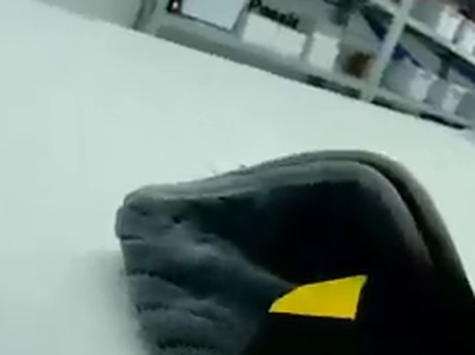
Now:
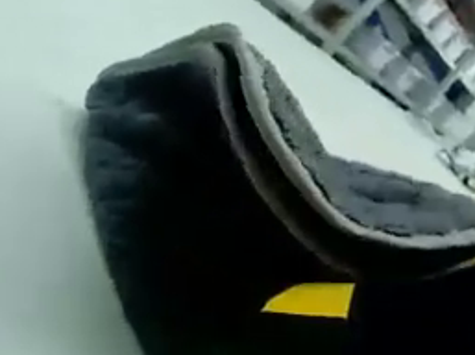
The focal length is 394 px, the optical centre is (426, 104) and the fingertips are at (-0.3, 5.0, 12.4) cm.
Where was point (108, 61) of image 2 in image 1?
[135, 187]
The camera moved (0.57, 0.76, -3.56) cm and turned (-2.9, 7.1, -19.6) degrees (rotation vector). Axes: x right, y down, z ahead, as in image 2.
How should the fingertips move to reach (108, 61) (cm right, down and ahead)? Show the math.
Match in image 1: (135, 187)
Lens distortion: too large to triangulate
Depth ~ 20.0 cm
Right of the camera ~ -21.5 cm
Down from the camera ~ -2.9 cm
From the fingertips = (right, down, depth) - fingertips = (-21.5, -2.9, 20.0) - (-0.3, 5.0, 12.4) = (-21.2, -7.9, 7.6) cm
If I closed now, would that point be between the fingertips? no
